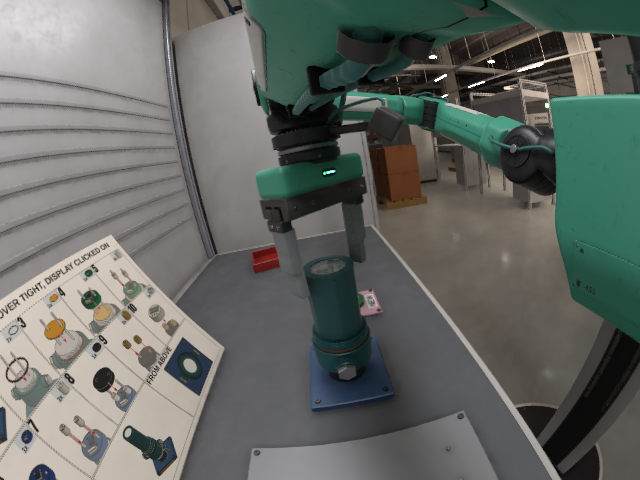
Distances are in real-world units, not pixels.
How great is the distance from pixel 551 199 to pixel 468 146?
4867 mm

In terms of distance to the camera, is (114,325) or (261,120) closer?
(114,325)

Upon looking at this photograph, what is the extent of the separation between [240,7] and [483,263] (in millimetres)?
3530

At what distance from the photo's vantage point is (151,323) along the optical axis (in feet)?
1.117

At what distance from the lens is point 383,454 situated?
0.211 m

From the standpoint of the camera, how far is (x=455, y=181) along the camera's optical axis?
618.5cm

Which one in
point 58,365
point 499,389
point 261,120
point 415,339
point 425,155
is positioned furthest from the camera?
point 425,155

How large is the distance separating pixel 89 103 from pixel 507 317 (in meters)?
2.244

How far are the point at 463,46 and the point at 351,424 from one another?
14034 mm

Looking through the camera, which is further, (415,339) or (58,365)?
(415,339)

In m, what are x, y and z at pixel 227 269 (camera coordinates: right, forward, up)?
(-0.314, 0.851, -0.100)

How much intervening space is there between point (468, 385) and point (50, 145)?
0.811m

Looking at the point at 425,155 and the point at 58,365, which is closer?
the point at 58,365

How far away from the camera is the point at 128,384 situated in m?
0.237

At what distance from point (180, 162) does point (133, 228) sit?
16.16 inches

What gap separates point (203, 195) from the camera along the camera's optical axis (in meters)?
1.067

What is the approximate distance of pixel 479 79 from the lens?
1053.2 cm

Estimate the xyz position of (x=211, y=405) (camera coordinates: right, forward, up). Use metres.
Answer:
(-0.164, 0.318, -0.250)

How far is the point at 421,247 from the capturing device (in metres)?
2.788

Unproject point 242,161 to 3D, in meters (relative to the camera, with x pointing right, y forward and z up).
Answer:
(-0.324, 1.031, 0.328)

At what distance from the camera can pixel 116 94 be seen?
0.483 m

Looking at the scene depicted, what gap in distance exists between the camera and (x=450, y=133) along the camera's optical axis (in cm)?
54.6

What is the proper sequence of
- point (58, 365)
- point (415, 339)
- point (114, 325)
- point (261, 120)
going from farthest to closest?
1. point (261, 120)
2. point (415, 339)
3. point (114, 325)
4. point (58, 365)
